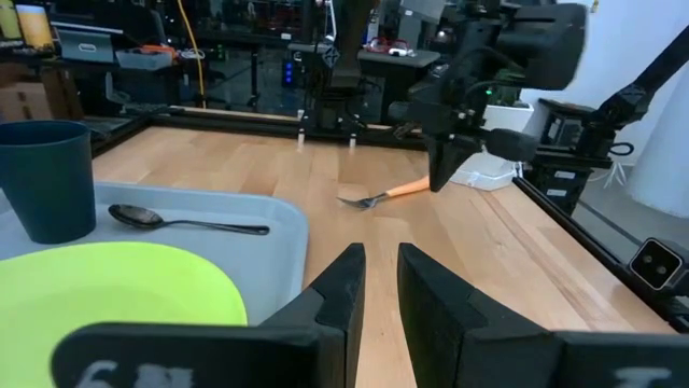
The range from the camera to the spot at pixel x=579, y=156 is 31.9 in.
The spot at pixel x=610, y=216 sits 99.1 in from the camera.
The spot at pixel x=191, y=113 sits 30.6 in from the camera.
Given the spot at pixel x=336, y=221 and the spot at pixel x=236, y=318, the farther one from the lens is the spot at pixel x=336, y=221.
The camera sees the spot at pixel x=389, y=136 at a depth of 30.5 in.
The z-distance from the camera to the spot at pixel x=251, y=192 is 20.3 in.
The actual distance between the spot at pixel x=579, y=156 and the spot at pixel x=389, y=136 is close to 17.9 in.
